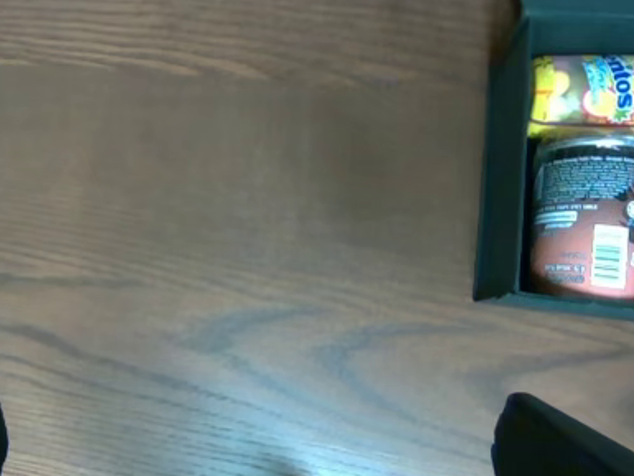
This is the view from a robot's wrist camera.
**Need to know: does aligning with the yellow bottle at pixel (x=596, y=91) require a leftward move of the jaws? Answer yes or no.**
no

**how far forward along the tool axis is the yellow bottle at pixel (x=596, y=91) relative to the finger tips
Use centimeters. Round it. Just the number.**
28

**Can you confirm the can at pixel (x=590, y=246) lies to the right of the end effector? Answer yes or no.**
yes

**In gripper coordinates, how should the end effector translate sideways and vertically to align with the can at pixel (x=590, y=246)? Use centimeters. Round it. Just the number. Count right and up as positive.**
(21, -8)

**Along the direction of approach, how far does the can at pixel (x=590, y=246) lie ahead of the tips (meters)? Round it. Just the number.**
0.21

